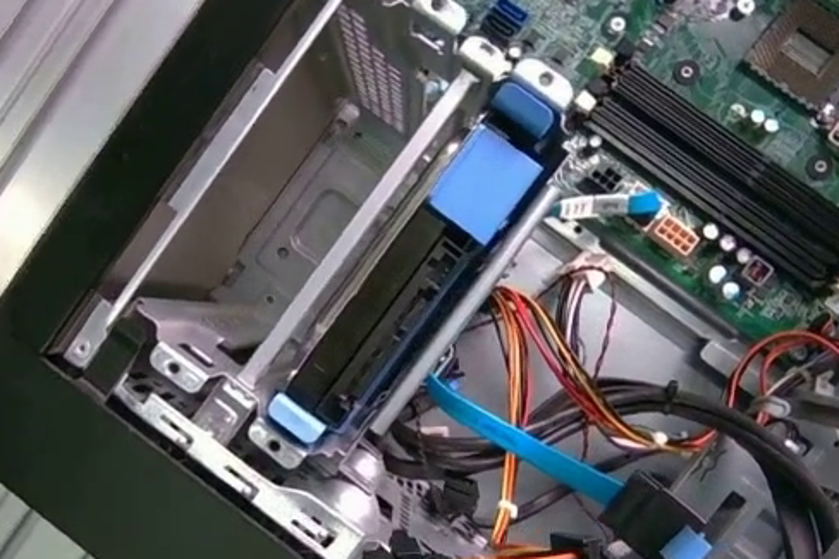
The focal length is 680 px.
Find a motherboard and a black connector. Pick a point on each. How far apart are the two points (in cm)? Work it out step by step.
Motherboard: pixel (728, 33), depth ≈ 31.0 cm
Black connector: pixel (647, 515), depth ≈ 13.7 cm
Gap across the image ≈ 20.5 cm
Depth gap = 31.0 − 13.7 = 17.3 cm
Distance = √(gap across the image² + depth gap²) = √(20.5² + 17.3²) = 26.8 cm
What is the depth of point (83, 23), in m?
0.354
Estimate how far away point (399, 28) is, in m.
0.200
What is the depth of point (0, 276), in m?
0.362
